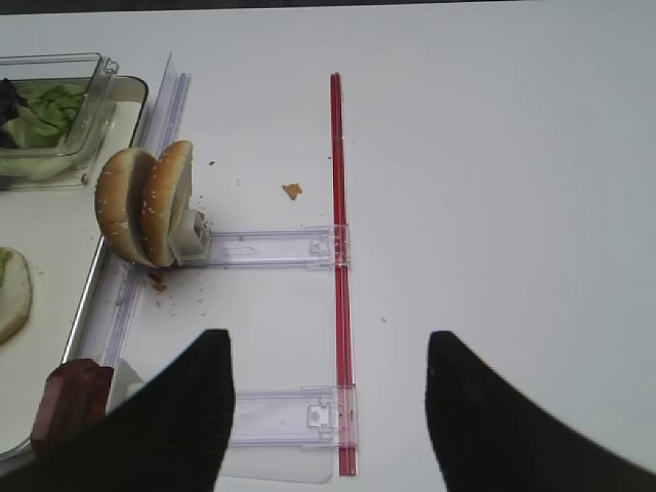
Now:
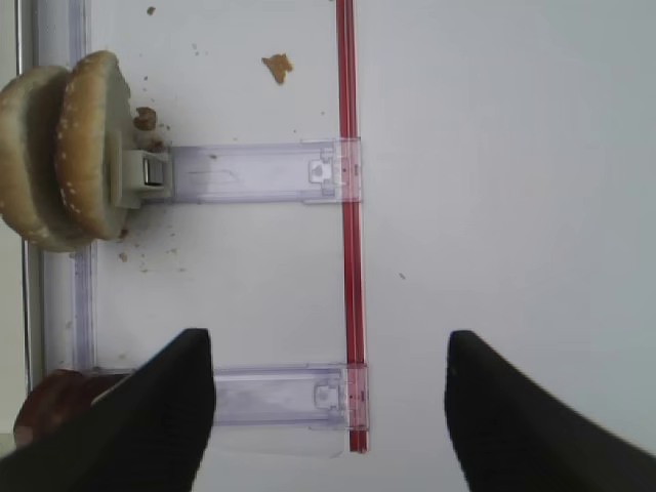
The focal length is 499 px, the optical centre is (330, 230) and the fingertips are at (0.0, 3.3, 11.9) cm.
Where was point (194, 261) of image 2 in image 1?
[215, 308]
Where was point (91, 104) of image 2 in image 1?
[173, 165]
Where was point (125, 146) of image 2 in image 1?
[185, 207]
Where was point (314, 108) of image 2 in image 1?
[315, 212]
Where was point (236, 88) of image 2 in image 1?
[262, 202]
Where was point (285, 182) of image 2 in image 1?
[292, 253]
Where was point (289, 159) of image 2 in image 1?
[295, 239]
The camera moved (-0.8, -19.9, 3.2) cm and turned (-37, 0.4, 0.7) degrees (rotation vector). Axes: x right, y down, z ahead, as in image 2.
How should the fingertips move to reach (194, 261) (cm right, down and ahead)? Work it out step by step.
In image 1: (215, 308)
Lens distortion: small
With the camera's turn undone = (215, 308) rotated by (37, -0.4, -0.7) degrees = (196, -35)
Shift in y = -35 - 261 = -296 px
Pixels from centre = -35 - 230 = -265 px
Depth = (focal length * move down - pixels from centre * move ahead) / shift = (499 * (-19.9) - (-265) * 3.2) / (-296) = (-9930.1 - (-848)) / (-296) = -9082.1 / (-296) = 30.7 cm
Right of the camera = (x - centre x) * depth / focal length = (194 - 330) * 30.7 / 499 = -8.4 cm
Down from the camera = (y - centre y) * depth / focal length = (261 - 230) * 30.7 / 499 = 1.9 cm
Offset = (right, down, depth) - fingertips = (-8.4, 1.9, 30.7) - (0.0, 3.3, 11.9) = (-8.4, -1.4, 18.8) cm
Would closing now pinch that exact spot? no
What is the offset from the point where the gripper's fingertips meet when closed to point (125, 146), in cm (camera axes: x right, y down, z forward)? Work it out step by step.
In image 1: (185, 207)
Lens distortion: small
With the camera's turn undone = (185, 207) rotated by (37, -0.4, -0.7) degrees = (135, -181)
Shift in y = -181 - 146 = -327 px
Pixels from centre = -181 - 230 = -411 px
Depth = (focal length * move down - pixels from centre * move ahead) / shift = (499 * (-19.9) - (-411) * 3.2) / (-327) = (-9930.1 - (-1315.2)) / (-327) = -8614.9 / (-327) = 26.3 cm
Right of the camera = (x - centre x) * depth / focal length = (125 - 330) * 26.3 / 499 = -10.8 cm
Down from the camera = (y - centre y) * depth / focal length = (146 - 230) * 26.3 / 499 = -4.4 cm
Offset = (right, down, depth) - fingertips = (-10.8, -4.4, 26.3) - (0.0, 3.3, 11.9) = (-10.8, -7.7, 14.4) cm
Would closing now pinch that exact spot? no
